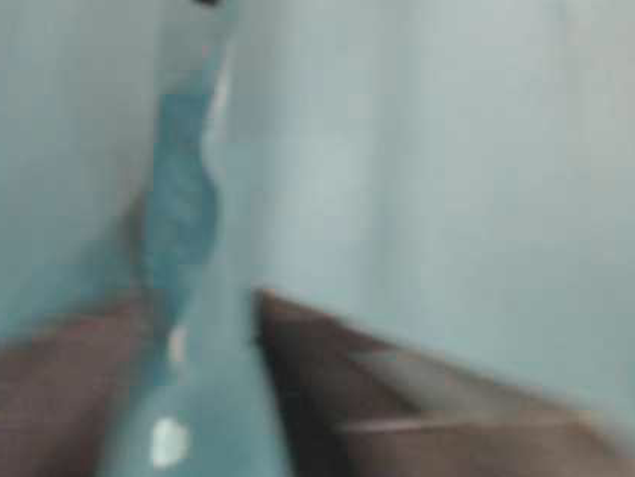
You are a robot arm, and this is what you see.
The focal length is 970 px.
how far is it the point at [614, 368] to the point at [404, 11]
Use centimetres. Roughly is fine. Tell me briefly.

Somewhere around 19 cm.

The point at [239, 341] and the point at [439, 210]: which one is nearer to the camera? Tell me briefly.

That would be the point at [239, 341].

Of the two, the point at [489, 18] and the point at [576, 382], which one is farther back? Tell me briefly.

The point at [489, 18], I'd say.

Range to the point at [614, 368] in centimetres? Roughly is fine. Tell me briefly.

Depth: 37 cm.

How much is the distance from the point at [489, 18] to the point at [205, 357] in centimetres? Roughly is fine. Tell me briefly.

It's about 23 cm.

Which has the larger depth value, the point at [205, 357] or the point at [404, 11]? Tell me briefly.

I'd go with the point at [404, 11].

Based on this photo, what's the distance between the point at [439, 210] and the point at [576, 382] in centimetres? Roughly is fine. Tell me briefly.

They're about 8 cm apart.

